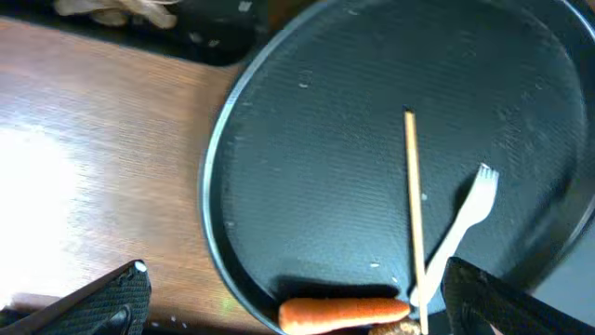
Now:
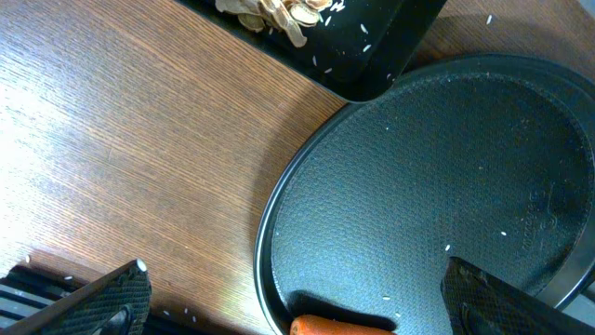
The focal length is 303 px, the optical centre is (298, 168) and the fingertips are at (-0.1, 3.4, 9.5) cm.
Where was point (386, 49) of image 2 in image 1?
[262, 1]
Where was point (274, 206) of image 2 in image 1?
[213, 196]
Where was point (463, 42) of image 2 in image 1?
out of view
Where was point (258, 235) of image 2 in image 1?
[205, 231]
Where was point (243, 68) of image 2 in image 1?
[128, 67]
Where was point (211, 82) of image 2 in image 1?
[102, 91]
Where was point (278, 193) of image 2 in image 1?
[210, 182]
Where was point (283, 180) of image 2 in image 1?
[208, 167]
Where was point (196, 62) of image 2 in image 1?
[78, 75]
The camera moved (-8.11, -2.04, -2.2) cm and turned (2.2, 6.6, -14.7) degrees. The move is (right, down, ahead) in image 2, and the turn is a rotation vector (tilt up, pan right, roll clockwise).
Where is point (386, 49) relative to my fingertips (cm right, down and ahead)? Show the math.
Same point in image 1: (262, 1)
Lens distortion: small
With the camera's turn undone = (262, 1) rotated by (-2.2, -6.6, 14.7) degrees = (270, 6)
Parallax in x = 270 − 386 = -116 px
Pixels from centre = 270 − 298 = -28 px
Depth = (focal length × move right − pixels from centre × move ahead) ÷ parallax = (303 × (-8.11) − (-28) × (-2.2)) ÷ (-116) = (-2457.33 − 61.6) ÷ (-116) = -2518.93 ÷ (-116) = 21.7 cm
Right of the camera = (x − centre x) × depth ÷ focal length = (386 − 298) × 21.7 ÷ 303 = 6.3 cm
Down from the camera = (y − centre y) × depth ÷ focal length = (49 − 168) × 21.7 ÷ 303 = -8.5 cm
Offset = (right, down, depth) − fingertips = (6.3, -8.5, 21.7) − (-0.1, 3.4, 9.5) = (6.4, -11.9, 12.2) cm
Is that point where the fingertips would close? no
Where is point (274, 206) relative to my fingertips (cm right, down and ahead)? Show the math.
Same point in image 1: (213, 196)
Lens distortion: small
With the camera's turn undone = (213, 196) rotated by (-2.2, -6.6, 14.7) degrees = (168, 181)
Parallax in x = 168 − 274 = -106 px
Pixels from centre = 168 − 298 = -130 px
Depth = (focal length × move right − pixels from centre × move ahead) ÷ parallax = (303 × (-8.11) − (-130) × (-2.2)) ÷ (-106) = (-2457.33 − 286) ÷ (-106) = -2743.33 ÷ (-106) = 25.9 cm
Right of the camera = (x − centre x) × depth ÷ focal length = (274 − 298) × 25.9 ÷ 303 = -2.1 cm
Down from the camera = (y − centre y) × depth ÷ focal length = (206 − 168) × 25.9 ÷ 303 = 3.2 cm
Offset = (right, down, depth) − fingertips = (-2.1, 3.2, 25.9) − (-0.1, 3.4, 9.5) = (-2.0, -0.2, 16.4) cm
Is that point where the fingertips would close? no
